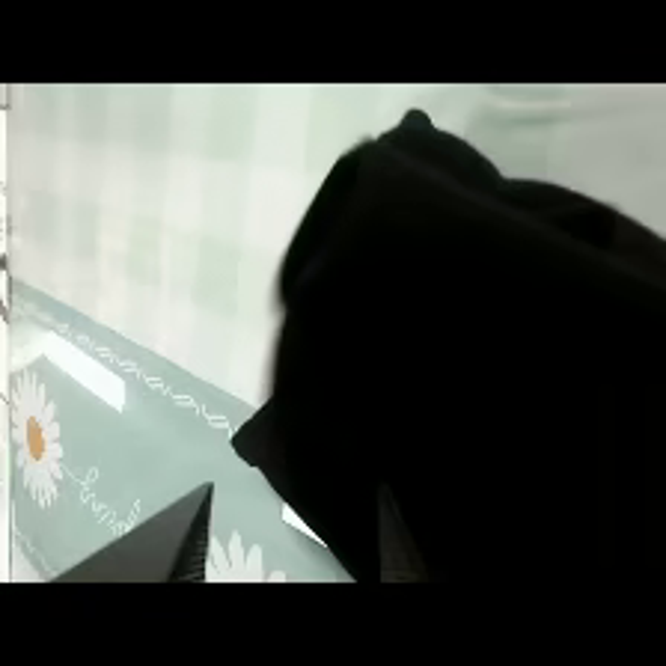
The surface at (197, 388) is how far from the camera? (Unit: centimetres)
39.9 cm

The surface at (370, 129) is how far from the camera? (Unit: centimetres)
27.1 cm

The surface at (233, 444) is how far from the camera? (Unit: centimetres)
37.4 cm

The surface at (60, 539) is how far from the camera? (Unit: centimetres)
62.0 cm

